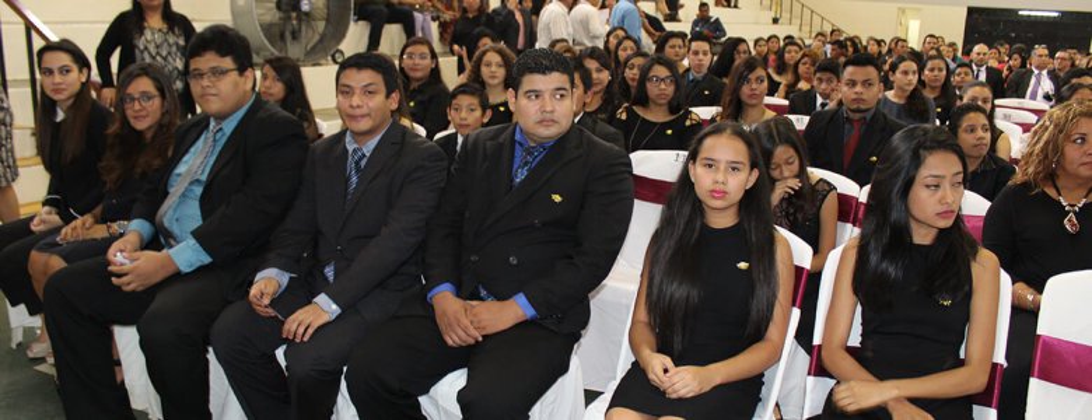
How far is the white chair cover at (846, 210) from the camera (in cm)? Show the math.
Edges: (808, 167), (838, 245)
Physical size ~ 31.8 cm
Size in pixels = sqrt((838 - 808)**2 + (245 - 167)**2) = 84 px
Focal length ~ 870 px
Distance from the camera = focal length * physical size / size in pixels = 870 * 31.8 / 84 = 329.4 cm
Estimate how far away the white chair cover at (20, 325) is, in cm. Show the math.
Edges: (14, 306), (14, 349)
Physical size ~ 17.7 cm
Size in pixels = 349 - 306 = 43 px
Distance from the camera = focal length * physical size / size in pixels = 870 * 17.7 / 43 = 358.1 cm
